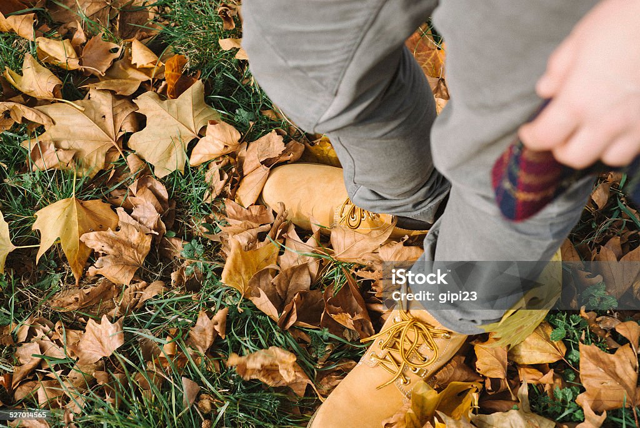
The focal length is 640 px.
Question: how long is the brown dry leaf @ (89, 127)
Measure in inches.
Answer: 7.5 in

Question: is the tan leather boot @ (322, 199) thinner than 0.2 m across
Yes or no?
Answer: yes

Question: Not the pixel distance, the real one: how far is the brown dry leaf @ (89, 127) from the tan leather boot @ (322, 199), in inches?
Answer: 15.9 in

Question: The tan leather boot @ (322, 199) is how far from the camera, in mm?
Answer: 931 mm

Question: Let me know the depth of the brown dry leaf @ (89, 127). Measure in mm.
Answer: 1030 mm

